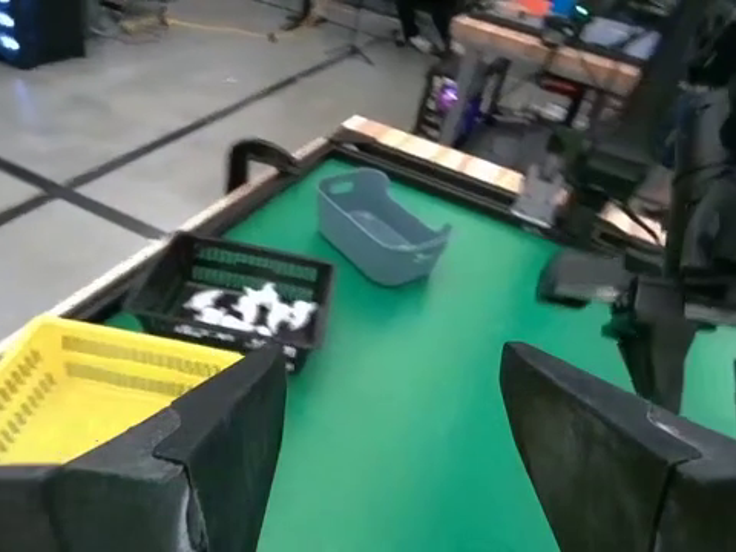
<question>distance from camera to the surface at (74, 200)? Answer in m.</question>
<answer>approx. 1.91 m</answer>
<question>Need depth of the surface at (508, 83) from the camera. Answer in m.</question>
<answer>approx. 3.11 m</answer>
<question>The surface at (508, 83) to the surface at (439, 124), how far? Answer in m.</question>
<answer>approx. 0.71 m</answer>
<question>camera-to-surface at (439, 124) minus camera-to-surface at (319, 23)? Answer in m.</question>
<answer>approx. -2.04 m</answer>
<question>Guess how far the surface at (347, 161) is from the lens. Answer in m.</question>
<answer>approx. 0.75 m</answer>
